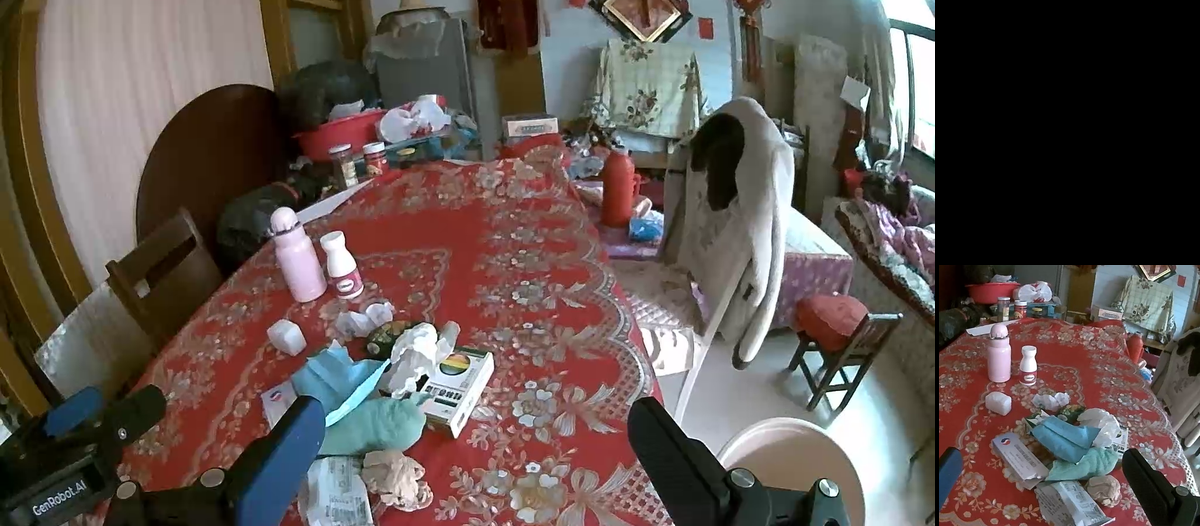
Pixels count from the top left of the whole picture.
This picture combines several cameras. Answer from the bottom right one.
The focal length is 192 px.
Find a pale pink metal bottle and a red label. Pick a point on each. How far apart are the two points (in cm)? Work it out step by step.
Pale pink metal bottle: pixel (999, 358), depth ≈ 50.3 cm
Red label: pixel (1029, 378), depth ≈ 53.1 cm
Offset across the image ≈ 9.5 cm
Depth offset = 53.1 - 50.3 = 2.8 cm
Distance = √(offset across the image² + depth offset²) = √(9.5² + 2.8²) = 9.9 cm
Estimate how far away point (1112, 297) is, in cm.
246.4
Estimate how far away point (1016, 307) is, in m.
0.994
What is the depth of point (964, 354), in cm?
69.8
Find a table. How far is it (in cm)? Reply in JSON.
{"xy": [1107, 363], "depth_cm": 74.0}
